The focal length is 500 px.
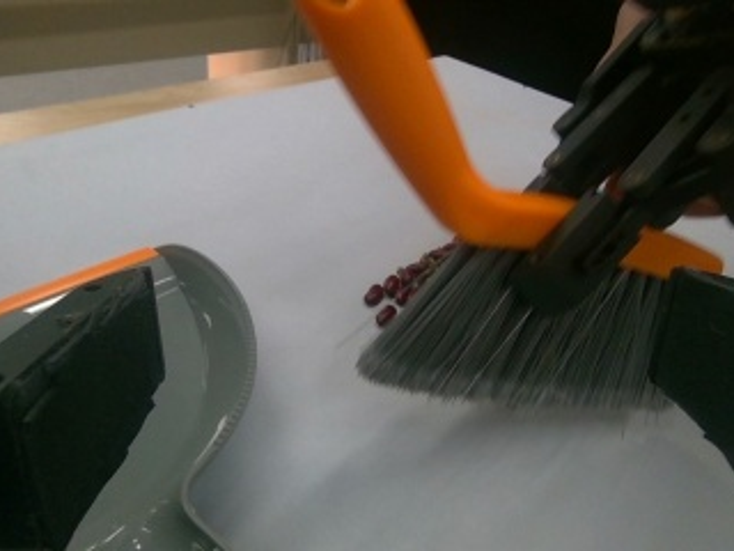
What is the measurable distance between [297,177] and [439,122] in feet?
0.776

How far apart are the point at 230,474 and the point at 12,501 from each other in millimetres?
131

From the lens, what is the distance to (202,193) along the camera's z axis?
0.327 meters

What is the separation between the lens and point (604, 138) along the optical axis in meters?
0.186

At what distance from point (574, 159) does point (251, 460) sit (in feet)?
0.547

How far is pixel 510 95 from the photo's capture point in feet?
1.944

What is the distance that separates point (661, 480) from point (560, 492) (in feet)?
0.153

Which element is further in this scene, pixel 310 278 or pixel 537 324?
pixel 310 278

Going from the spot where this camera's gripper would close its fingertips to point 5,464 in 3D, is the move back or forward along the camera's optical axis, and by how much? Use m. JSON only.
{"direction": "back", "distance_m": 0.054}

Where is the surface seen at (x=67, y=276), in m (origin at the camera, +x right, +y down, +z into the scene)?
(-0.151, 0.001, 0.246)

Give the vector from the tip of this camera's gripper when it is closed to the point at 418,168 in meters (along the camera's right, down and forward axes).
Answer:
(0.008, -0.033, 0.032)

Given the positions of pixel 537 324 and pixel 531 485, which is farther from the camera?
pixel 531 485

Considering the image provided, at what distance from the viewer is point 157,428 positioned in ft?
0.621

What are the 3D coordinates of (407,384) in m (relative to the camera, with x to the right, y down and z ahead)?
(0.013, 0.036, 0.167)

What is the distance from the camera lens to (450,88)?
582mm

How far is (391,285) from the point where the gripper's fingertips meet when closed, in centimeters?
16.5

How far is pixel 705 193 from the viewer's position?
0.479ft

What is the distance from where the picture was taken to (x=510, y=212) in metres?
0.156

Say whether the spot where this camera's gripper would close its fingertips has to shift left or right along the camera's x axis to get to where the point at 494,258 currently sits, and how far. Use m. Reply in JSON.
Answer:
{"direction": "right", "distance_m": 0.035}

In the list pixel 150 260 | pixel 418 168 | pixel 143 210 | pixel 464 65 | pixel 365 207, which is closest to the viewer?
pixel 418 168

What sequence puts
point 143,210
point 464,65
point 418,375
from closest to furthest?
point 418,375, point 143,210, point 464,65

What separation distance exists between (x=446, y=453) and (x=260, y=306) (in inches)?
4.52

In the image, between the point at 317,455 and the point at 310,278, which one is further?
the point at 310,278

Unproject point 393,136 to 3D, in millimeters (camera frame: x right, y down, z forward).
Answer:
(7, -39, 139)

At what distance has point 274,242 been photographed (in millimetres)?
298

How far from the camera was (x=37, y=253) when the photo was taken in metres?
0.258

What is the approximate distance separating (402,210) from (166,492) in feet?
0.778
